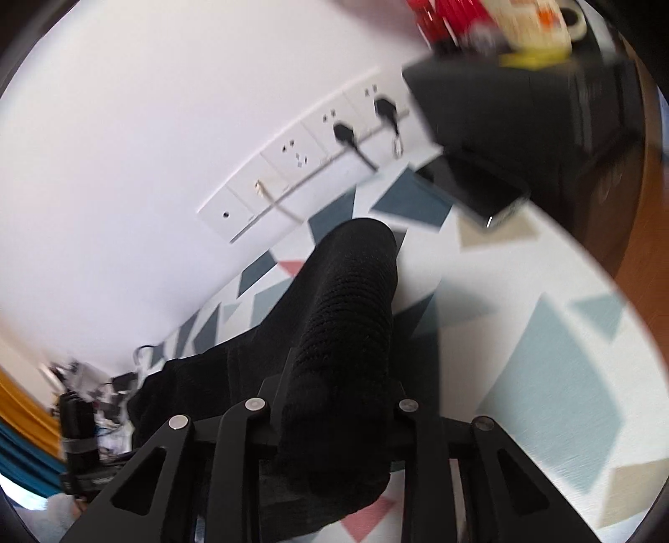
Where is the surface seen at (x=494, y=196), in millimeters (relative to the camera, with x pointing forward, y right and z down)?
(212, 163, -89)

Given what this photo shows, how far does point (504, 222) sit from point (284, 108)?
1.067ft

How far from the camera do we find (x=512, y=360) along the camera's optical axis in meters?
0.141

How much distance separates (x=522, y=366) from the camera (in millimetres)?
134

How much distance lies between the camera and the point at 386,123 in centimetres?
34.3

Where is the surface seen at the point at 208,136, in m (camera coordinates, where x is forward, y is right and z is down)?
(0.315, -0.191, -0.227)

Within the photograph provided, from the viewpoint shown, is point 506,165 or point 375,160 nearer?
point 506,165

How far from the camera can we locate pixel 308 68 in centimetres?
26.8

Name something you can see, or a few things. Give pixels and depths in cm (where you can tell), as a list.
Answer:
- sweater (347, 317)
- wall sockets (292, 157): 36.7 cm

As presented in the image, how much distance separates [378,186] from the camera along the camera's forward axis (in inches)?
14.11

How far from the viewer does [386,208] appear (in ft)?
1.036

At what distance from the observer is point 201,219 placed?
412 millimetres

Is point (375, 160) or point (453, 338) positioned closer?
point (453, 338)

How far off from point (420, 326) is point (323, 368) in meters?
0.144

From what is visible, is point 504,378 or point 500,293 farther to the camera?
point 500,293

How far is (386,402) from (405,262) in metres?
0.192

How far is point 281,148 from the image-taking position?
13.88 inches

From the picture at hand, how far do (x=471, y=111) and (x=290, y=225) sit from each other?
0.349 meters
